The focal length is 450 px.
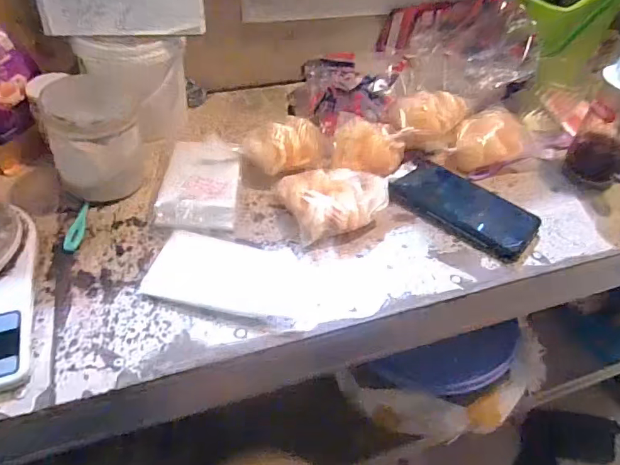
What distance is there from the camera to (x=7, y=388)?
352 millimetres

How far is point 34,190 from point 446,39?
570 millimetres

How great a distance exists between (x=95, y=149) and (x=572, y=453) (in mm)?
1218

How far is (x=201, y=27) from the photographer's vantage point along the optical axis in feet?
1.640

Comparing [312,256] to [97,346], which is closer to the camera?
[97,346]

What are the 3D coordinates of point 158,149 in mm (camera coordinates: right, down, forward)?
(-187, -103, 560)

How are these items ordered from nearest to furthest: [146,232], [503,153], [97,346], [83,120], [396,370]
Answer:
[97,346] < [83,120] < [146,232] < [503,153] < [396,370]

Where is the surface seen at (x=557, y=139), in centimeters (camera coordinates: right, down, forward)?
(34.2, -12.9, 62.6)

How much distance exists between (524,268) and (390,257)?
138 millimetres

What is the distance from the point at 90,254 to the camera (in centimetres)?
45.1

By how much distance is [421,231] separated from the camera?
19.63 inches

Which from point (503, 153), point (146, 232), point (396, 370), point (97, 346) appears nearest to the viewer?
point (97, 346)

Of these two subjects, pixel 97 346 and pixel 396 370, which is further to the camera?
pixel 396 370

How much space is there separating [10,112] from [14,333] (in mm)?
268

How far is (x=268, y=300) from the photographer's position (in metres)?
0.433

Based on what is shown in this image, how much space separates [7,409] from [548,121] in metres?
0.707

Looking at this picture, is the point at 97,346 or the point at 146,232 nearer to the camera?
the point at 97,346

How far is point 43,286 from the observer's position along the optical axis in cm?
41.9

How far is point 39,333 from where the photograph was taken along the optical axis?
1.270 feet

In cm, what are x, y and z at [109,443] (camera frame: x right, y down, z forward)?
(-27.3, 28.7, 61.6)

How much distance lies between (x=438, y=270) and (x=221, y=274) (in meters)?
0.220

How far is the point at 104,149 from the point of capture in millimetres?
455

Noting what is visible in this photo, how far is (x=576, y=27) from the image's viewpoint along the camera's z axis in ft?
1.992
